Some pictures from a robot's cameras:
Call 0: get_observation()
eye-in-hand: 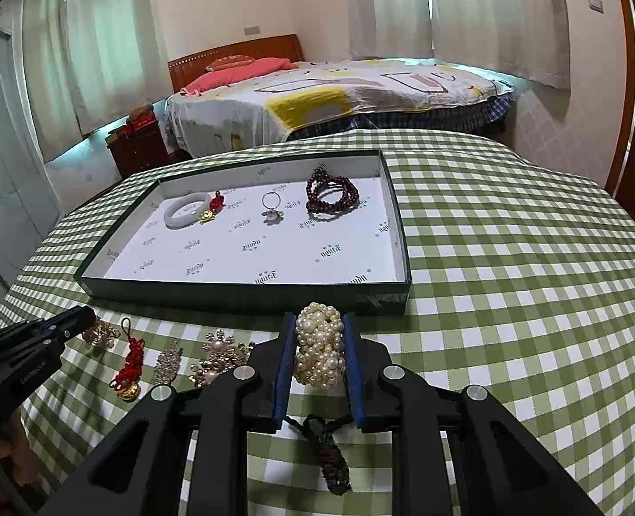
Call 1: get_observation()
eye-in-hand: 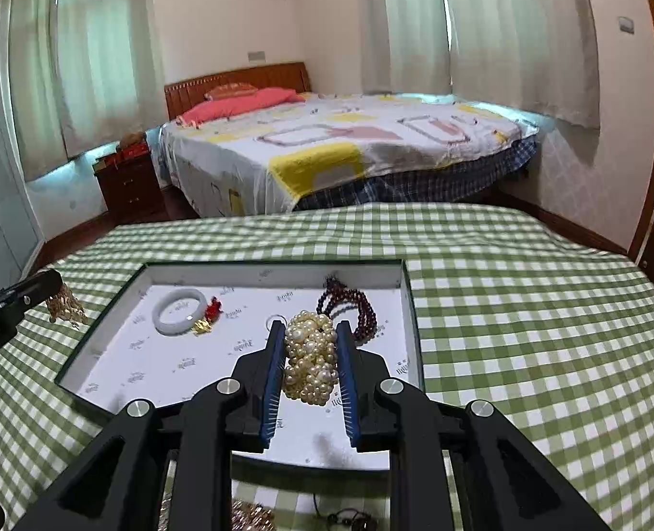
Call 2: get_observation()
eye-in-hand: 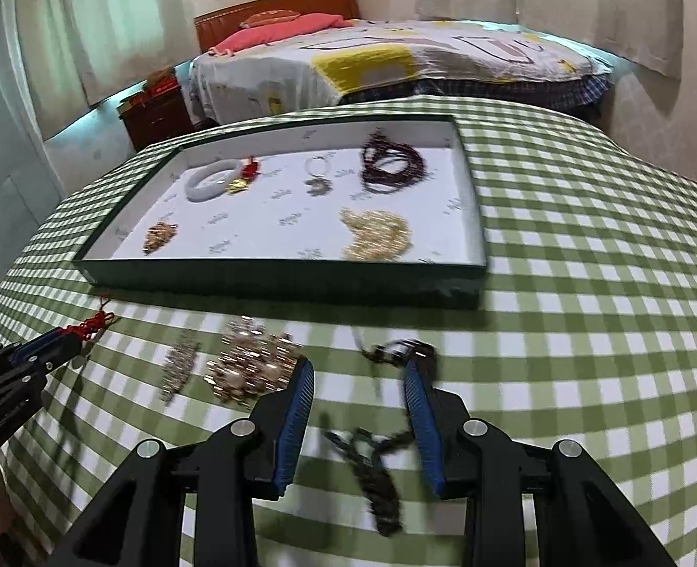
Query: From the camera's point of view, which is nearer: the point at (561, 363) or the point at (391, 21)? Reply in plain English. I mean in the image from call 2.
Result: Between the point at (391, 21) and the point at (561, 363), the nearer to the camera turns out to be the point at (561, 363).
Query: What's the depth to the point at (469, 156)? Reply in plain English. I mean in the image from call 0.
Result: The point at (469, 156) lies at roughly 34.4 cm from the camera.
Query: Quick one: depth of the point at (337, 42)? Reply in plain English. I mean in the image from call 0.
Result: The point at (337, 42) is at a depth of 191.2 cm.
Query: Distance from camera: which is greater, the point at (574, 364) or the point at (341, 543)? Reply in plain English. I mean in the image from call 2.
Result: As for the point at (574, 364) and the point at (341, 543), the farther away is the point at (574, 364).
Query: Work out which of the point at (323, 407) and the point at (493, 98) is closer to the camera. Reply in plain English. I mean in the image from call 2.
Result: Of the point at (323, 407) and the point at (493, 98), nearest the camera position is the point at (323, 407).
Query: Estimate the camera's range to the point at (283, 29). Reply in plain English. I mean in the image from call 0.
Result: As far as I can tell, the point at (283, 29) is 212.2 cm from the camera.
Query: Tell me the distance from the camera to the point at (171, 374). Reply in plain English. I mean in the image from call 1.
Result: The distance from the camera to the point at (171, 374) is 24.1 cm.
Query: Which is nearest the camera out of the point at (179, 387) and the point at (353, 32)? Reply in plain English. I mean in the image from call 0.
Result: Between the point at (179, 387) and the point at (353, 32), the one more in the foreground is the point at (179, 387).
